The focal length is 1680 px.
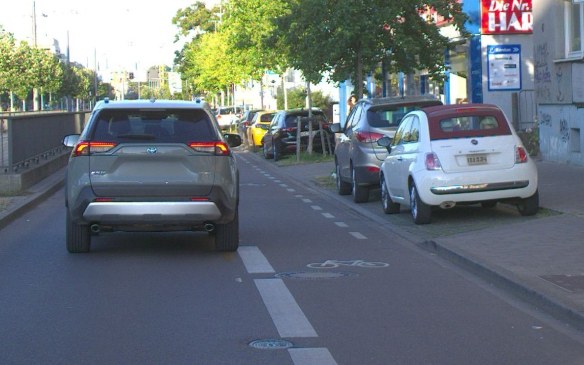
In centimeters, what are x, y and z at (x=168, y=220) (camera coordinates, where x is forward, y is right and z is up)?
(1695, -125, -38)

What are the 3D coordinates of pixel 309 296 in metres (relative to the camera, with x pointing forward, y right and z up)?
(13.80, 0.15, -0.93)

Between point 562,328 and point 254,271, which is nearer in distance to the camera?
point 562,328

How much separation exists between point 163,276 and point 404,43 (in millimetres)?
18611

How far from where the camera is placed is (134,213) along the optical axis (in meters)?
16.8

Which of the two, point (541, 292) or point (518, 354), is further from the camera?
point (541, 292)

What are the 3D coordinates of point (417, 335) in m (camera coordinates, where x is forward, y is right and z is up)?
(11.40, 0.85, -1.03)

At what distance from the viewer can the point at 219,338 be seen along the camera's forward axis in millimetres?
11286

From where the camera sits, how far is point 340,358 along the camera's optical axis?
10.4 metres

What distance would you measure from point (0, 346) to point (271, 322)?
2151mm

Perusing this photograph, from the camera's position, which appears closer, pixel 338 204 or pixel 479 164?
pixel 479 164

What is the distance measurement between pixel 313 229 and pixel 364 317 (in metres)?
9.21

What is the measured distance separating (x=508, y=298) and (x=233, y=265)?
12.2 feet

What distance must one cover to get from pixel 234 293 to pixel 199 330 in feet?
8.02

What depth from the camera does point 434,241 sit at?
18.9 m

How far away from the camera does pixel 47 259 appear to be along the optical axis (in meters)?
17.4

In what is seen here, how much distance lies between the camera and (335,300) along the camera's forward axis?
13.4 metres

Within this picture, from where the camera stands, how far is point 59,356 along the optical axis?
10.5 metres

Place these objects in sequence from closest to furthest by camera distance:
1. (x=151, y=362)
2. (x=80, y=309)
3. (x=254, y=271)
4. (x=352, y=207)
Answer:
(x=151, y=362)
(x=80, y=309)
(x=254, y=271)
(x=352, y=207)

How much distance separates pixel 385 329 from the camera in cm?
1165

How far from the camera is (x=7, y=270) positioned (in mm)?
16169

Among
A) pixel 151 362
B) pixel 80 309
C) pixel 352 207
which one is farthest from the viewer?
pixel 352 207

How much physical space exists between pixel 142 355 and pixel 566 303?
136 inches
